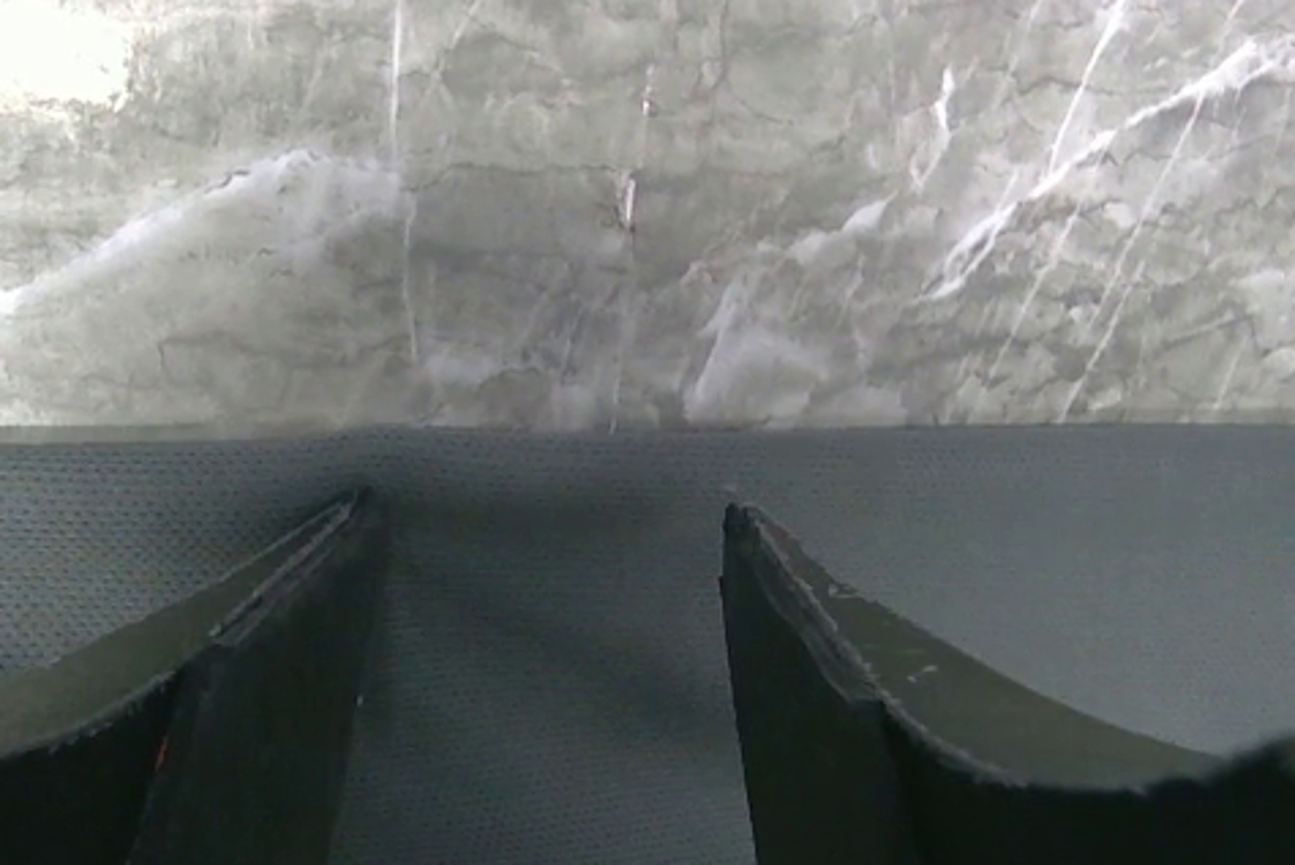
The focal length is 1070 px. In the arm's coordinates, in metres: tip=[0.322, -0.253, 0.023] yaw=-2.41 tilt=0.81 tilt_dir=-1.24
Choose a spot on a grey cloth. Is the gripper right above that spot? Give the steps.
Grey cloth: pixel (1220, 588)
Spot straight below the gripper: (522, 506)
Offset right in the picture ~ 0.150 m
Offset up in the picture ~ -0.029 m
Picture right, in the arm's axes = (cos(yaw), sin(yaw)) = (cos(-2.41), sin(-2.41)) = (-0.744, -0.668)
Picture up, in the arm's axes = (-sin(yaw), cos(yaw)) = (0.668, -0.744)
Move = offset right * picture right + offset up * picture up = 0.150 * (-0.744, -0.668) + (-0.029) * (0.668, -0.744) = (-0.131, -0.079) m
Target = tip + move = (0.322, -0.253) + (-0.131, -0.079) = (0.191, -0.332) m
Length of the move = sqrt((-0.131)**2 + (-0.079)**2) = 0.153 m
Lined up (within 0.02 m)? 0.153 >= 0.02, so no
